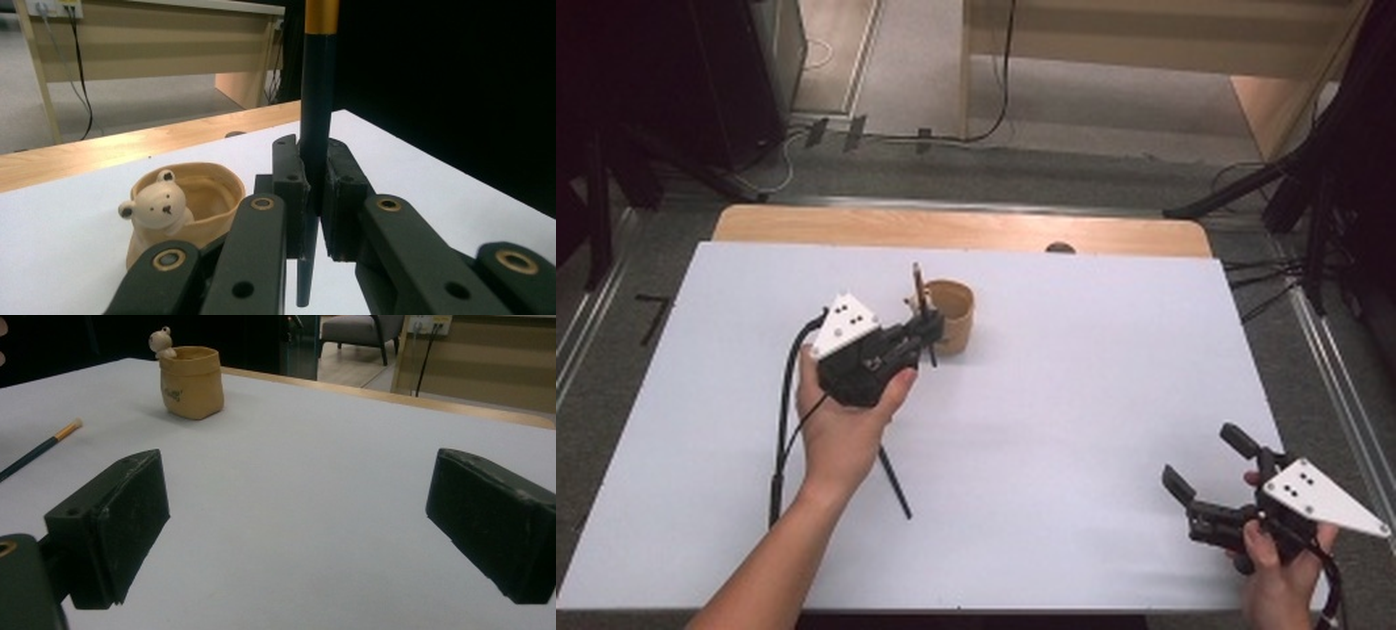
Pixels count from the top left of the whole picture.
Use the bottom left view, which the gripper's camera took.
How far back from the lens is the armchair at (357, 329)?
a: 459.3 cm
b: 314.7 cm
b: 314.7 cm

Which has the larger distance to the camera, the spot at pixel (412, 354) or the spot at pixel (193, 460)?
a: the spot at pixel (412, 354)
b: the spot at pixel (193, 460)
a: the spot at pixel (412, 354)

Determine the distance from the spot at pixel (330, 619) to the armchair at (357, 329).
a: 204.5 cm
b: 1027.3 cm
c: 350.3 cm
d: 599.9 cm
c: 350.3 cm

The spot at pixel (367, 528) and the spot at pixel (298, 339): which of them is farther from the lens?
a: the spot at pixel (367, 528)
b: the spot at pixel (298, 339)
b: the spot at pixel (298, 339)

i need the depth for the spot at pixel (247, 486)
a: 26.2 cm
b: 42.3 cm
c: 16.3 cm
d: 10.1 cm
a: 26.2 cm

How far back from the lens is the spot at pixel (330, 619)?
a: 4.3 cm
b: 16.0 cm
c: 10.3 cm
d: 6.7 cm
b: 16.0 cm

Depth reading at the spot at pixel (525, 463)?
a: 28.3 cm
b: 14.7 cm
a: 28.3 cm

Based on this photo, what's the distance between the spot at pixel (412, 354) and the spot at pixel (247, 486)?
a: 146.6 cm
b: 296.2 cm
a: 146.6 cm

